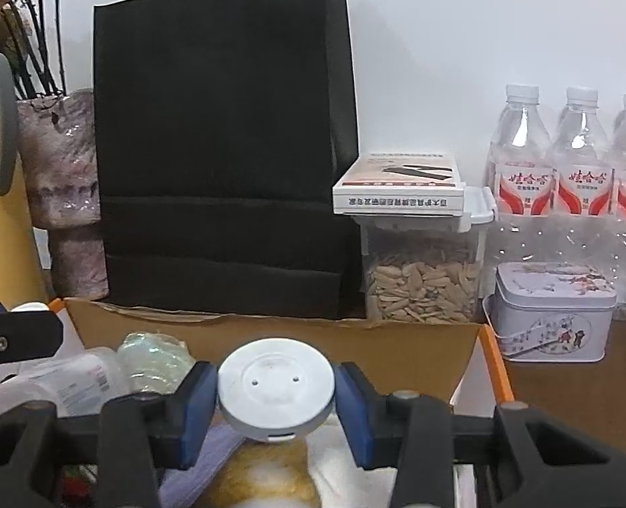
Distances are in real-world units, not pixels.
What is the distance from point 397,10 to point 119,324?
1.291 ft

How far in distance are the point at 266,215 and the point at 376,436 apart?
1.157ft

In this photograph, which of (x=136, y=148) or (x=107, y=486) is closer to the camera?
(x=107, y=486)

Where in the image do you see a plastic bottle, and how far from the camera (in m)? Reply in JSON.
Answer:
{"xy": [87, 381], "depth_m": 0.252}

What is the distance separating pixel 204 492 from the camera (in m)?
0.20

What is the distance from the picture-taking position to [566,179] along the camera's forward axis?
0.42 metres

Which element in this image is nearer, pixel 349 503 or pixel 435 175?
pixel 349 503

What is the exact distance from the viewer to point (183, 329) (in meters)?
0.36

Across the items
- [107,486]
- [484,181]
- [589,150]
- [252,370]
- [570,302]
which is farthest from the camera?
[484,181]

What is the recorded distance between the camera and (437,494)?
62 mm

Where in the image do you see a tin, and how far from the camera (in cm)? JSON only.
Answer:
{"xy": [554, 311], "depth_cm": 37.3}

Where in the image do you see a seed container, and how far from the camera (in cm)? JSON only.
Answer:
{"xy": [419, 280], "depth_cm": 41.1}

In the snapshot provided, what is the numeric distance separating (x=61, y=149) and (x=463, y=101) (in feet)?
1.37

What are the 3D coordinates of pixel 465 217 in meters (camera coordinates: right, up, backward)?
(0.118, 0.027, -0.370)

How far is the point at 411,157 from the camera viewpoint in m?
0.47

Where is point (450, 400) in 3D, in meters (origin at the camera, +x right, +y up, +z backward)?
(0.099, -0.103, -0.334)

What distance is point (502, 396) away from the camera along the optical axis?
0.24 meters

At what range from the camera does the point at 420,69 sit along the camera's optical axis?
470 millimetres

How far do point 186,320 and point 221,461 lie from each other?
16.5 cm

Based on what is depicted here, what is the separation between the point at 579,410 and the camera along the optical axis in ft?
1.06
